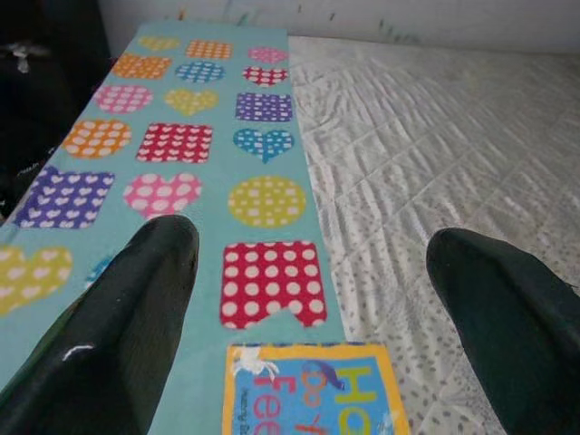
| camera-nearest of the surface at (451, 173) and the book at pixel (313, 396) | the book at pixel (313, 396) |
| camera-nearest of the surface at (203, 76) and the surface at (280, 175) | the surface at (280, 175) |
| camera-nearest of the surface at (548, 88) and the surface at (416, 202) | the surface at (416, 202) |
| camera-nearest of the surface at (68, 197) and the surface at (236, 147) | the surface at (68, 197) |
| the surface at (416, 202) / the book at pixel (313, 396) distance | 15.5 inches |
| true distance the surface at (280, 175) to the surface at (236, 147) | 4.8 inches |
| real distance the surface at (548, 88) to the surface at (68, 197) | 53.3 inches |
